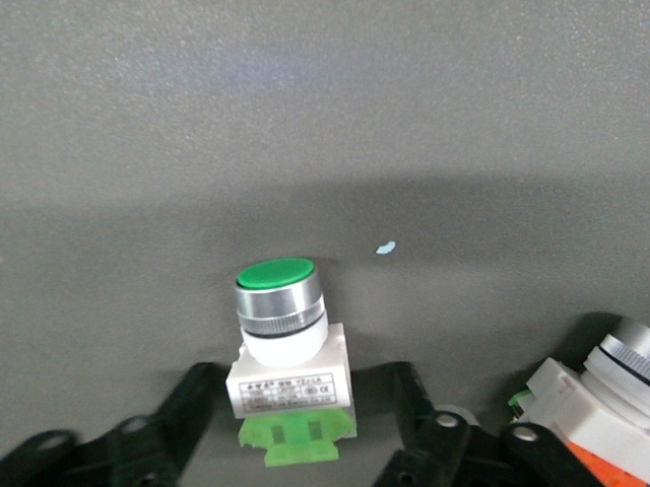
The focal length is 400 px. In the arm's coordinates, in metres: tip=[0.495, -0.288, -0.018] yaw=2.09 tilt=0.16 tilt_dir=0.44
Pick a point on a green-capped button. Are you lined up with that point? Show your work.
Green-capped button: at (276, 273)
Where the gripper would land: (303, 396)
Gap right in the image: about -0.005 m
Gap up in the image: about 0.063 m
Image right, in the arm's axes = (cos(yaw), sin(yaw)) = (cos(2.09), sin(2.09)) = (-0.496, 0.868)
Image up, in the arm's axes = (-sin(yaw), cos(yaw)) = (-0.868, -0.496)
Move = gap right * image right + gap up * image up = -0.005 * (-0.496, 0.868) + 0.063 * (-0.868, -0.496) = (-0.052, -0.036) m
New position = tip + move = (0.495, -0.288) + (-0.052, -0.036) = (0.443, -0.324) m
Length of the move = sqrt((-0.052)^2 + (-0.036)^2) = 0.063 m
Lined up (within 0.02 m)? 0.063 >= 0.02, so no
